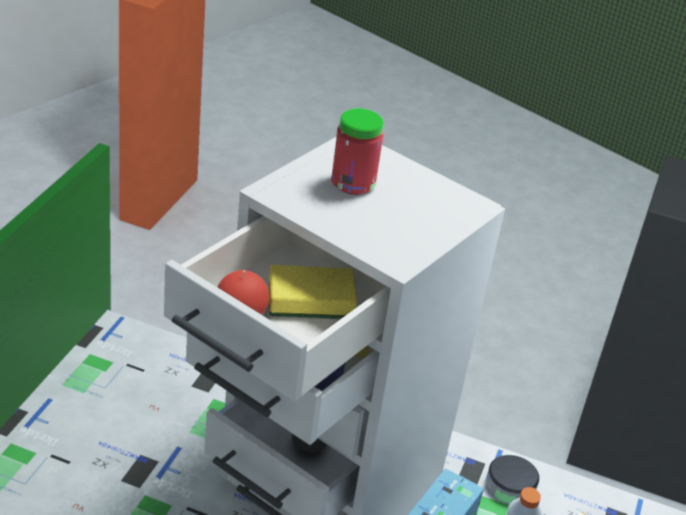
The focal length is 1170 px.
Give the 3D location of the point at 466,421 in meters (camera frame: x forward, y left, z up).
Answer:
(3.355, -0.352, -0.470)

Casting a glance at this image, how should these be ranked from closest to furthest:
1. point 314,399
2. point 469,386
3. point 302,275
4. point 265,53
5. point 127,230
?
point 314,399 → point 302,275 → point 469,386 → point 127,230 → point 265,53

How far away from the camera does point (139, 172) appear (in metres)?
3.789

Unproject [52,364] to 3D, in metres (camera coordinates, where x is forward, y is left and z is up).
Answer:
(2.028, 0.502, -0.185)

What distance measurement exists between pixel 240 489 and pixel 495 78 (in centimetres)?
341.2

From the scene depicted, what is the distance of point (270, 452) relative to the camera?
1652 mm

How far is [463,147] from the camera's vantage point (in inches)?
179.93

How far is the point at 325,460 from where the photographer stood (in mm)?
1767

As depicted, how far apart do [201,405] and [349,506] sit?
0.409 m

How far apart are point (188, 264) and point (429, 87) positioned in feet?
11.695

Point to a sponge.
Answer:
(311, 292)

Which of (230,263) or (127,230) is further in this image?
(127,230)

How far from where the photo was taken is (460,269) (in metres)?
1.567

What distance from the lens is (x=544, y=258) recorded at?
403.6 cm

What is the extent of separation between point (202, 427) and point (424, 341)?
21.57 inches

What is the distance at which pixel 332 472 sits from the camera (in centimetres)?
174.9

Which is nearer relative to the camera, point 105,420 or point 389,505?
point 389,505

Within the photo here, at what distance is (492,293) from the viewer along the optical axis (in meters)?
3.849
